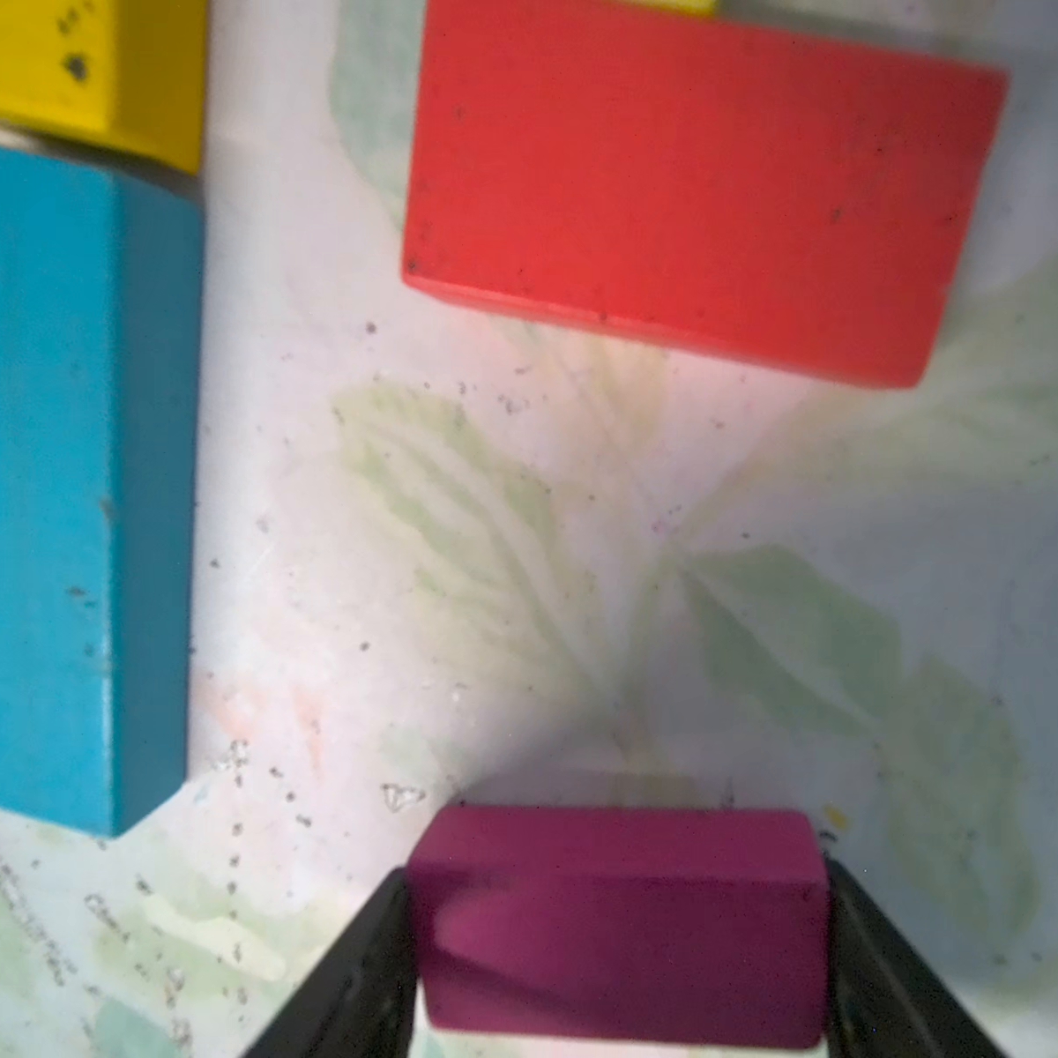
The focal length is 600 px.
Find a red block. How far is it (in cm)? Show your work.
Position in the image: (682, 182)
Edge pixels: (415, 134), (965, 233)
Span in the image = sqrt((965 - 415)**2 + (233 - 134)**2) = 559 px
Physical span ~ 5.9 cm
Depth = focal length * physical span / span in the image = 600 * 5.9 / 559 = 6.3 cm
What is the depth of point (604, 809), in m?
0.10
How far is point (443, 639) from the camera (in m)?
0.09
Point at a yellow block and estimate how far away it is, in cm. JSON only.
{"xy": [89, 71], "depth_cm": 6.8}
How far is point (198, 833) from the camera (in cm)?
10.8
